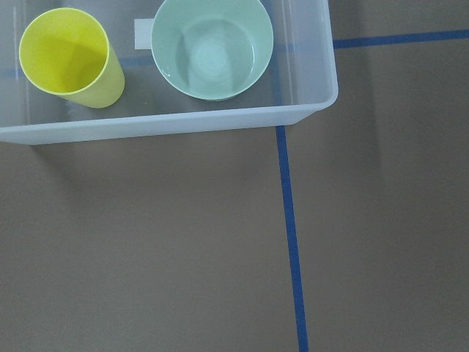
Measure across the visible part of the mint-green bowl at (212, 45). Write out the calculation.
Actual span ≈ 11.9 cm
Edges: (152, 50), (272, 50)
Apparent span = 272 − 152 = 120 px
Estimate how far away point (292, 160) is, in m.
0.371
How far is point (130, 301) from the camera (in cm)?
35.8
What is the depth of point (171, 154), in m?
0.369
